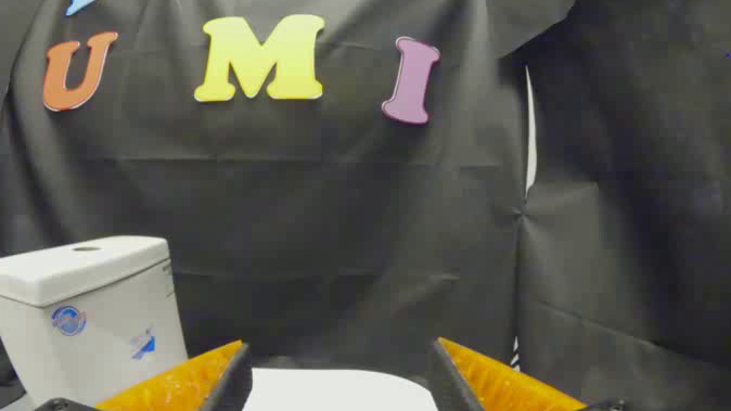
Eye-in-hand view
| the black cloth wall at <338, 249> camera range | 110.6 centimetres. |
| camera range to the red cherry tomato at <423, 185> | Not in frame. |
